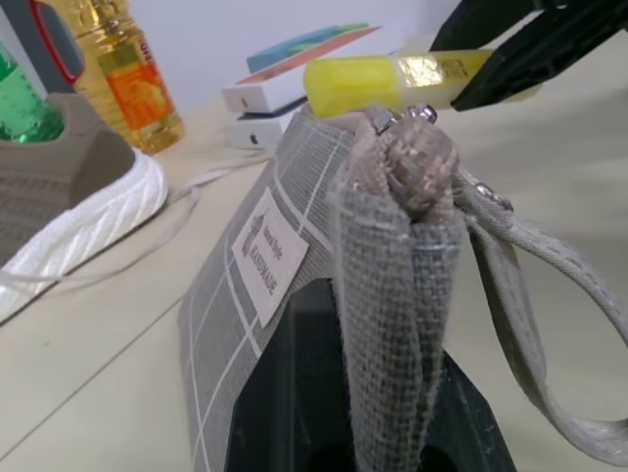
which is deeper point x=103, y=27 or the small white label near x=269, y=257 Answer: point x=103, y=27
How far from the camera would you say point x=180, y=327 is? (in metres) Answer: 0.242m
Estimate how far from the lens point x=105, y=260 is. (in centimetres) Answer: 35.8cm
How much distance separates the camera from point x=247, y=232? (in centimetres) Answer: 16.6cm
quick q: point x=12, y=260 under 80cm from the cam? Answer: yes
